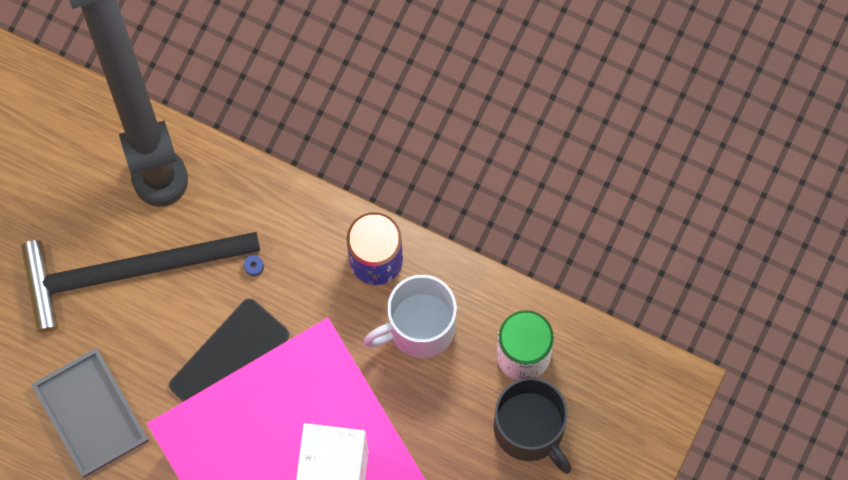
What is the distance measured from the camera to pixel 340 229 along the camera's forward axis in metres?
3.70

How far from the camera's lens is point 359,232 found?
3.57m

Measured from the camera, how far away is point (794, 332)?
178.07 inches

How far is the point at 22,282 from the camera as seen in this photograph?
12.094ft

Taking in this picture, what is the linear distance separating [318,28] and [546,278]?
0.53 metres

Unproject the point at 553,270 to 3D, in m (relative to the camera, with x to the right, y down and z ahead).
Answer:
(0.197, 0.046, 4.546)

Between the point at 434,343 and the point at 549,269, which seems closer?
the point at 434,343

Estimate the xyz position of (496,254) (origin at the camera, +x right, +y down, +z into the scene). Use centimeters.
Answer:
(11.0, 2.2, 455.2)

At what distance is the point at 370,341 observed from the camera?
11.778 feet

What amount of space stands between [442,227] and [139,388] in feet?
3.28

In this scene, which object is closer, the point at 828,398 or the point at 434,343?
the point at 434,343

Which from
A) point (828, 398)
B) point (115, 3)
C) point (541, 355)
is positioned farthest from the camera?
point (828, 398)

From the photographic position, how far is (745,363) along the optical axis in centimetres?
451.3

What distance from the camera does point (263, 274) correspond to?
3.69 metres

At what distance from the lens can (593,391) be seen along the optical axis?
3.65 meters

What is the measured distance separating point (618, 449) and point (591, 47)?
44.47 inches

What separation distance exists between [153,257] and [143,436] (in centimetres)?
22.0
